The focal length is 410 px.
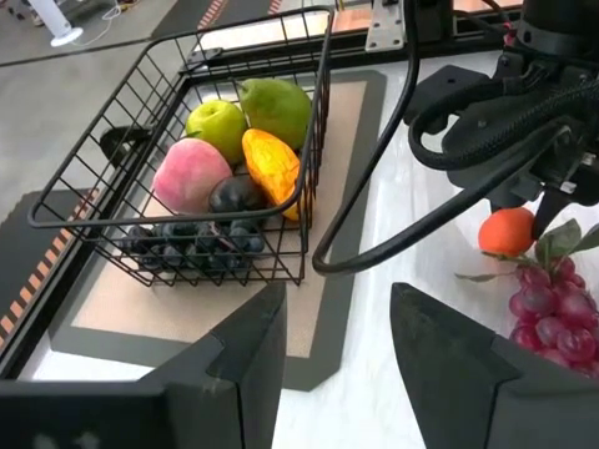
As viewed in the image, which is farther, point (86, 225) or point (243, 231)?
point (243, 231)

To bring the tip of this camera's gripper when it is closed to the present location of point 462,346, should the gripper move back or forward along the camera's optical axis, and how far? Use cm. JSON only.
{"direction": "back", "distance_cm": 4.1}

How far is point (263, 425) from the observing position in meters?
0.076

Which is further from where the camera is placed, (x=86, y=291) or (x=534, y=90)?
(x=86, y=291)

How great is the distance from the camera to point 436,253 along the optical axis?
1.116ft

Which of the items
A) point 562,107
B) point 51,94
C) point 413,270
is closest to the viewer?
point 562,107

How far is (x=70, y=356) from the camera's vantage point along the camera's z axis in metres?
0.370

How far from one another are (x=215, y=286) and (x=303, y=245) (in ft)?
0.328

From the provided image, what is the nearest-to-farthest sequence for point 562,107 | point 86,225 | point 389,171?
point 562,107 < point 86,225 < point 389,171

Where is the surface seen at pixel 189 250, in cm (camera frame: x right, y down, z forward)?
(-9.4, 2.2, 34.5)

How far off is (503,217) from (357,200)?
138 millimetres

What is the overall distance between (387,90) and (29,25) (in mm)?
4513

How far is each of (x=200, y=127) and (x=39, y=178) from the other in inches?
82.38

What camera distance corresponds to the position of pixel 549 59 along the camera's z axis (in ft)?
0.675

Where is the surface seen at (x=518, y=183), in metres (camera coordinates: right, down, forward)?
(0.116, -0.021, 0.211)

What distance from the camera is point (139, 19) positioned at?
10.415ft

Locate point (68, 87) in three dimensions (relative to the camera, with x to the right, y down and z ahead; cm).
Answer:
(-155.7, -91.8, 271.4)

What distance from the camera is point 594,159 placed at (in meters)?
0.225

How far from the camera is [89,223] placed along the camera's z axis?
0.289 metres

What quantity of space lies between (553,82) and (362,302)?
200 mm

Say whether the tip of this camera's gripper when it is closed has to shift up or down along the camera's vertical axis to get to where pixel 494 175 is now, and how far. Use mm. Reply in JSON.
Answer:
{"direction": "up", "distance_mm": 44}

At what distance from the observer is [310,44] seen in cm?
59.2

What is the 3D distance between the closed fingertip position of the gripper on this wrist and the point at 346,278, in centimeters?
24.2

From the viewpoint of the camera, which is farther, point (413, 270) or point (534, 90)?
point (413, 270)

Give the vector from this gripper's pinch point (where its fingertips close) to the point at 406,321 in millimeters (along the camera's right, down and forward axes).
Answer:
(13, 2, -19)

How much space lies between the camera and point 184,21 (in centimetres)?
290.3

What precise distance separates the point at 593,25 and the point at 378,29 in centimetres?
41.3
